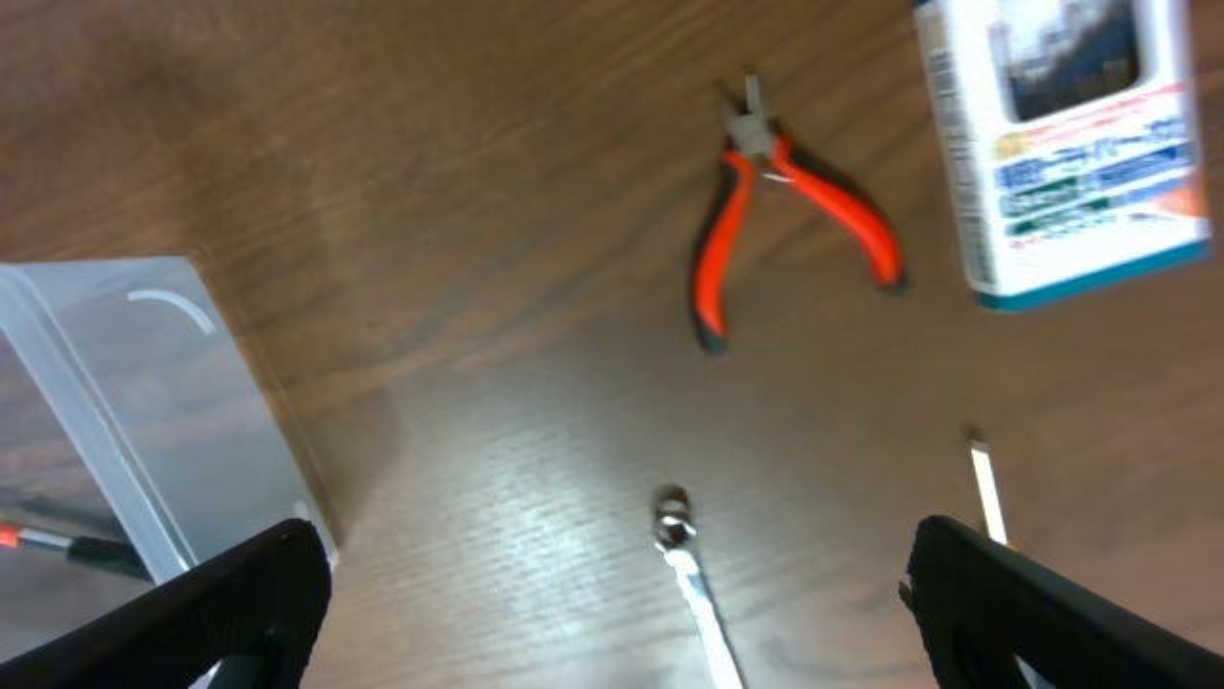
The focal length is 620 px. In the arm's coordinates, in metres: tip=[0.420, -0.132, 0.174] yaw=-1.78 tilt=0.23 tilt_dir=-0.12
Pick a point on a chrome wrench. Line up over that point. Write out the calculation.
Chrome wrench: pixel (674, 523)
Going straight down, the gripper lands at: (616, 340)
Error right in the picture ≈ 0.028 m
Error up in the picture ≈ -0.088 m
Picture right, in the arm's axes = (cos(yaw), sin(yaw)) = (cos(-1.78), sin(-1.78)) = (-0.208, -0.978)
Picture up, in the arm's axes = (-sin(yaw), cos(yaw)) = (0.978, -0.208)
Move = error right × picture right + error up × picture up = 0.028 × (-0.208, -0.978) + (-0.088) × (0.978, -0.208) = (-0.092, -0.009) m
Goal = tip + move = (0.420, -0.132) + (-0.092, -0.009) = (0.328, -0.141) m
Distance to move = √((-0.092)² + (-0.009)²) = 0.092 m
Lined up before moving (within 0.02 m)? 0.092 ≥ 0.02, so no
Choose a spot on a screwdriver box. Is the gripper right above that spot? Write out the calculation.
Screwdriver box: pixel (1060, 75)
Going straight down, the gripper lands at: (616, 340)
Error right in the picture ≈ 0.160 m
Error up in the picture ≈ 0.104 m
Picture right, in the arm's axes = (cos(yaw), sin(yaw)) = (cos(-1.78), sin(-1.78)) = (-0.208, -0.978)
Picture up, in the arm's axes = (-sin(yaw), cos(yaw)) = (0.978, -0.208)
Move = error right × picture right + error up × picture up = 0.160 × (-0.208, -0.978) + 0.104 × (0.978, -0.208) = (0.068, -0.178) m
Goal = tip + move = (0.420, -0.132) + (0.068, -0.178) = (0.488, -0.310) m
Distance to move = √(0.068² + (-0.178)²) = 0.191 m
Lined up (within 0.02 m)? 0.191 ≥ 0.02, so no
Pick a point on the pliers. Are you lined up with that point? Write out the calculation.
Pliers: pixel (762, 146)
Going straight down, the gripper lands at: (616, 340)
Error right in the picture ≈ 0.056 m
Error up in the picture ≈ 0.080 m
Picture right, in the arm's axes = (cos(yaw), sin(yaw)) = (cos(-1.78), sin(-1.78)) = (-0.208, -0.978)
Picture up, in the arm's axes = (-sin(yaw), cos(yaw)) = (0.978, -0.208)
Move = error right × picture right + error up × picture up = 0.056 × (-0.208, -0.978) + 0.080 × (0.978, -0.208) = (0.067, -0.071) m
Goal = tip + move = (0.420, -0.132) + (0.067, -0.071) = (0.487, -0.203) m
Distance to move = √(0.067² + (-0.071)²) = 0.098 m
Lined up (within 0.02 m)? 0.098 ≥ 0.02, so no
